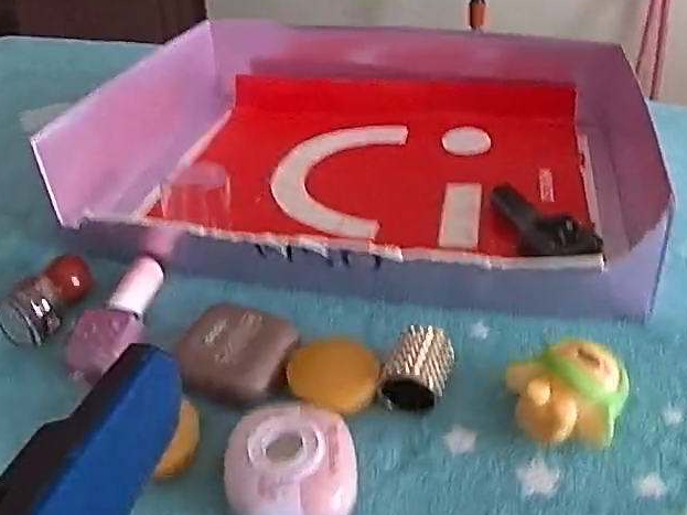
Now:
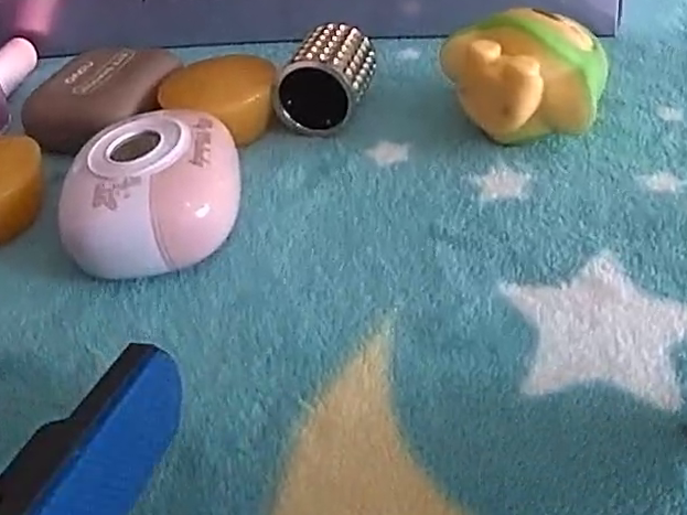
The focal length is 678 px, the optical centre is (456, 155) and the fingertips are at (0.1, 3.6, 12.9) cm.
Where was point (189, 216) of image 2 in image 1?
[325, 504]
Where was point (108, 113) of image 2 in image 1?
[247, 384]
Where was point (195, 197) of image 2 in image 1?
[329, 491]
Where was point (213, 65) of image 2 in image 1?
[329, 348]
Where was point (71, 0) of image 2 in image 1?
[195, 239]
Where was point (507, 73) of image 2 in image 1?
[551, 414]
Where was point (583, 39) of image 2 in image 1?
[613, 376]
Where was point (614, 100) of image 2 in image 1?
[632, 400]
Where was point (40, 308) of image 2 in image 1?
out of view
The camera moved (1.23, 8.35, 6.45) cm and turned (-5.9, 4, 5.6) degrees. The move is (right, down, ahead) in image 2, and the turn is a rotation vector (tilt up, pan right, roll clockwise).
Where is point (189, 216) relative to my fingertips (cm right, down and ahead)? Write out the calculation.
Match in image 1: (325, 504)
Lens distortion: too large to triangulate
Depth by eye ~ 13.5 cm
Right of the camera ~ -5.7 cm
Down from the camera ~ 1.3 cm
From the fingertips = (right, down, depth) - fingertips = (-5.7, 1.3, 13.5) - (0.1, 3.6, 12.9) = (-5.8, -2.3, 0.6) cm
Would the fingertips close on that exact spot? no
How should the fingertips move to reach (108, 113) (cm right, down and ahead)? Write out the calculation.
Match in image 1: (247, 384)
Lens distortion: too large to triangulate
Depth by eye ~ 18.0 cm
Right of the camera ~ -10.2 cm
Down from the camera ~ -1.3 cm
From the fingertips = (right, down, depth) - fingertips = (-10.2, -1.3, 18.0) - (0.1, 3.6, 12.9) = (-10.3, -4.9, 5.1) cm
Would the fingertips close on that exact spot? no
